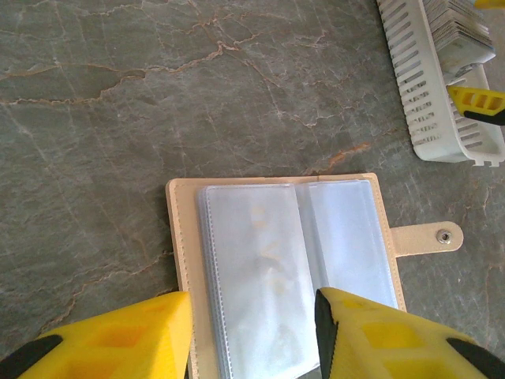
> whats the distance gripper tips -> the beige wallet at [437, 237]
0.186 m
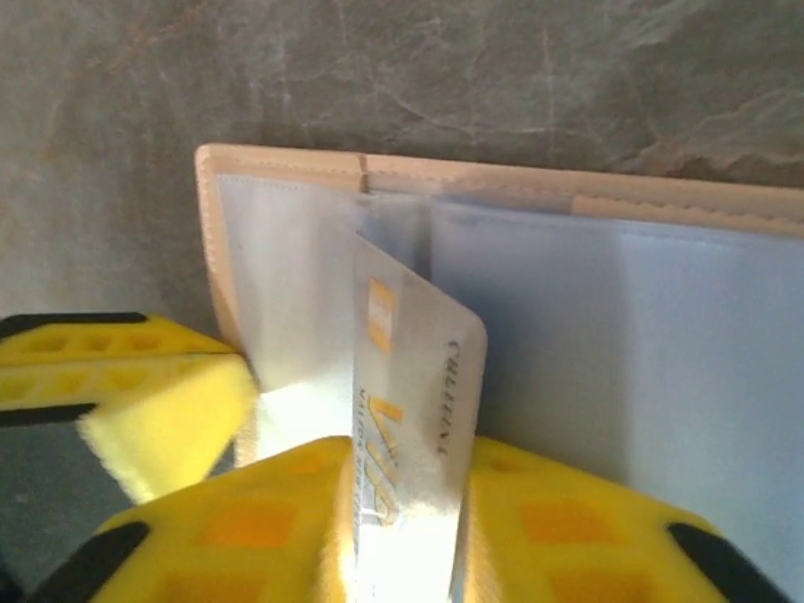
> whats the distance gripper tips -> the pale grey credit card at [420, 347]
0.021 m
